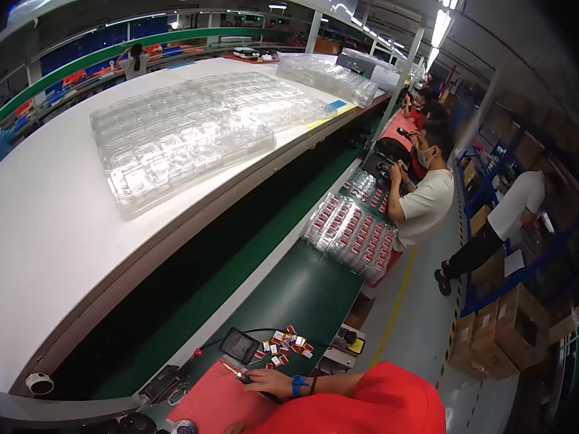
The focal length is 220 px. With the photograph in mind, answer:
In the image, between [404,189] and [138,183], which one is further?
[404,189]

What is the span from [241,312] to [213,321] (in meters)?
0.088

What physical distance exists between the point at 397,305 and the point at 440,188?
1.158m

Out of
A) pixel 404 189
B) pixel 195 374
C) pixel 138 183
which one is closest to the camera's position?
pixel 138 183

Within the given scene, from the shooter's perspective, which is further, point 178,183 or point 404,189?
point 404,189

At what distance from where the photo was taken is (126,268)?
191 mm

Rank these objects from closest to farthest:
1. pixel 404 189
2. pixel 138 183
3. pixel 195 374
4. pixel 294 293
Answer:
pixel 138 183 → pixel 195 374 → pixel 294 293 → pixel 404 189

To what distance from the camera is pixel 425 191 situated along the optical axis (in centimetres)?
96.9

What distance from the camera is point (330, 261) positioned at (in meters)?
0.821

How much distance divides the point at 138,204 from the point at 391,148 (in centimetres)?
176.9

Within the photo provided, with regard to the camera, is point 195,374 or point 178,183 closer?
point 178,183

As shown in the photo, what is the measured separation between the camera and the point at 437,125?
89.5 centimetres

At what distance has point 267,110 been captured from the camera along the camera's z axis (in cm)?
42.0

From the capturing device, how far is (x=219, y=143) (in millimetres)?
305

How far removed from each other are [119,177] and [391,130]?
2.212m

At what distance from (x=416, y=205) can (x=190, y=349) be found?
1090mm

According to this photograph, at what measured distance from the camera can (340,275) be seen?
2.582ft

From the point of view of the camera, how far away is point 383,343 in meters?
1.349

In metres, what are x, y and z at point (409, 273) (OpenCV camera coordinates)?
(1.200, 0.543, 1.930)

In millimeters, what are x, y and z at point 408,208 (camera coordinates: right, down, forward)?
(568, -46, 959)

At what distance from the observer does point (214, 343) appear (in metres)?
0.526

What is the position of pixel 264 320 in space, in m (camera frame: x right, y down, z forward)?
(-0.072, 0.304, 0.602)

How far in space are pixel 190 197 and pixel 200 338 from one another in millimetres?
471
